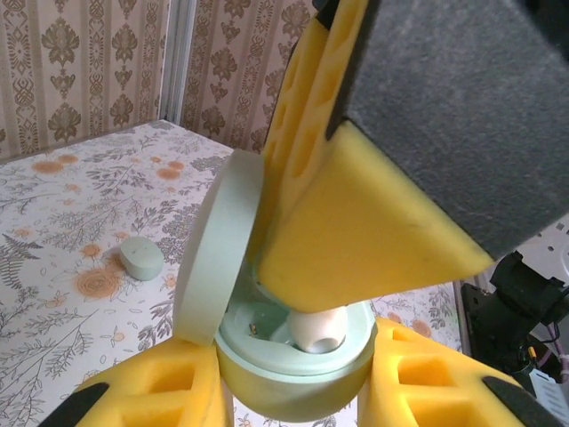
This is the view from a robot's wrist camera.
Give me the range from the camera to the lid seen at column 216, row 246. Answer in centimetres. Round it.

about 6 cm

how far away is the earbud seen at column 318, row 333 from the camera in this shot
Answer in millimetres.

about 70 mm

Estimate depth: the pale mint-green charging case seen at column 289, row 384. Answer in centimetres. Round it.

about 7 cm

